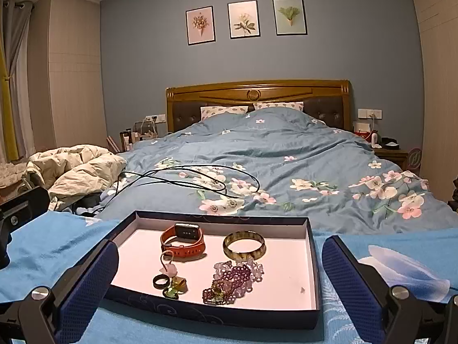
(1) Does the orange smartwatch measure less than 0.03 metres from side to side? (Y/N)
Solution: N
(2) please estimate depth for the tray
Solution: The depth is 0.252 metres.
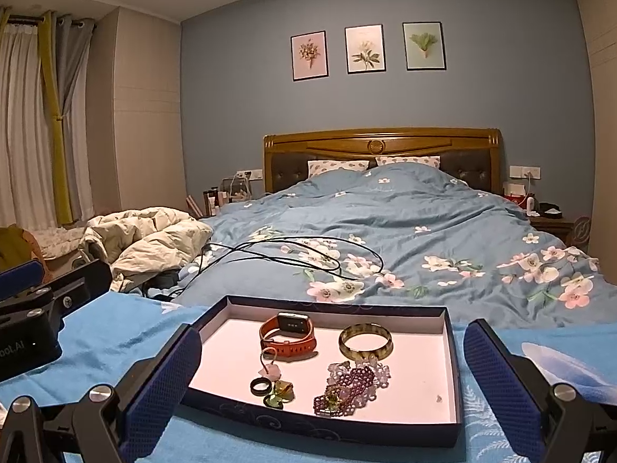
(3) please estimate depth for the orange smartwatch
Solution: The depth is 0.392 metres.
